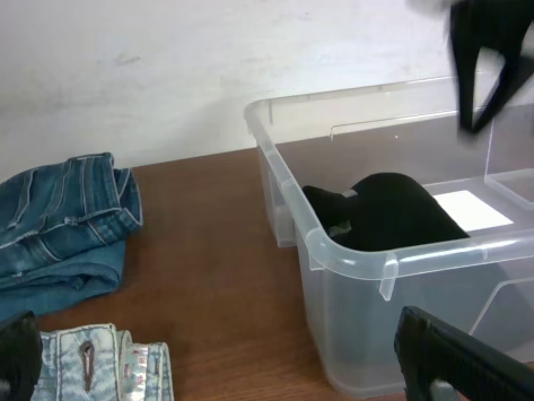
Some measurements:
The lateral move that lines the hand up with the container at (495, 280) is 14.2 cm right.
Along the gripper's pointing direction, the blue garment at (31, 258) lies ahead of the fingertips by 21.1 cm.
The horizontal offset in the image from the tool tip to the blue garment at (31, 258) is 17.8 cm left.
In the pointing direction, the distance still to close between the jaws and the container is 7.9 cm.
